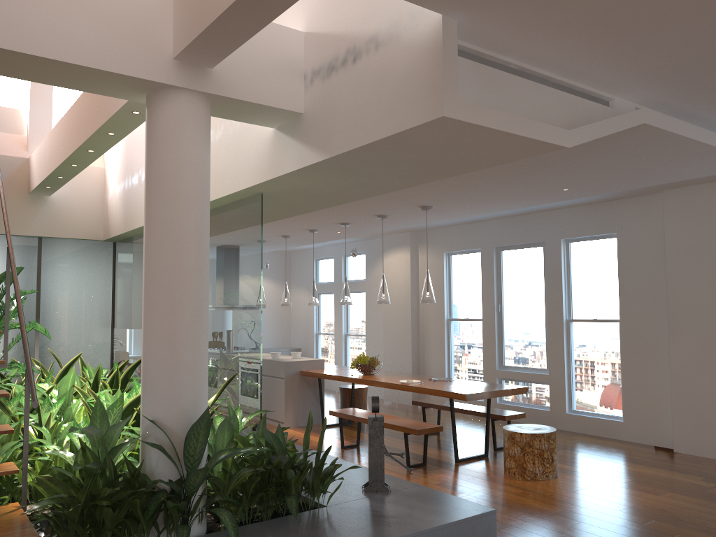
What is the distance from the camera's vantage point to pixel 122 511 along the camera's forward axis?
2.76 m

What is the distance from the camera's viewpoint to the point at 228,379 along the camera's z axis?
4256 millimetres

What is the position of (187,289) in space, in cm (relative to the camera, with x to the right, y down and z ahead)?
(-85, 11, 307)

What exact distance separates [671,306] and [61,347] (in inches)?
255

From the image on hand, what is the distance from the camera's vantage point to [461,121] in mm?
2678

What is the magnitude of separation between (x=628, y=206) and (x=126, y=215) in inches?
213

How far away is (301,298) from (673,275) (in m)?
7.61

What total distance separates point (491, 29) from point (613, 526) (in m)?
3.32

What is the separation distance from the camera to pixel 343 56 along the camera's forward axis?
127 inches

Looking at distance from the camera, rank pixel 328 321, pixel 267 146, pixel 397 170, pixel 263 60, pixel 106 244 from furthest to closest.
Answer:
1. pixel 328 321
2. pixel 106 244
3. pixel 267 146
4. pixel 397 170
5. pixel 263 60

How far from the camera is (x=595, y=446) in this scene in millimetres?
6625

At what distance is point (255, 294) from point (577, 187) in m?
3.02

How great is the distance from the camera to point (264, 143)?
3.90 metres

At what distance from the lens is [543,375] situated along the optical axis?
25.6ft

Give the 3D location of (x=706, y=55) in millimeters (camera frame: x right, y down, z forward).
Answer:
(1730, -1057, 3078)

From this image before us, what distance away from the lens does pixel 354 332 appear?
11.3 meters

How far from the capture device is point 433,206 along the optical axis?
20.9 ft

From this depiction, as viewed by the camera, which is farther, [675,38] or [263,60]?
[263,60]

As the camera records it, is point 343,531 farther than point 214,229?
No

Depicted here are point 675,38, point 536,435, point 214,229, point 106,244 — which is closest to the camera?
point 675,38

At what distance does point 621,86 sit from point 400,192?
2.42 meters

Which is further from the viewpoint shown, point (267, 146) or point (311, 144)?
point (267, 146)

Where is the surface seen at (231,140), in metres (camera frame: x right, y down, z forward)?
(-0.88, -0.89, 4.30)
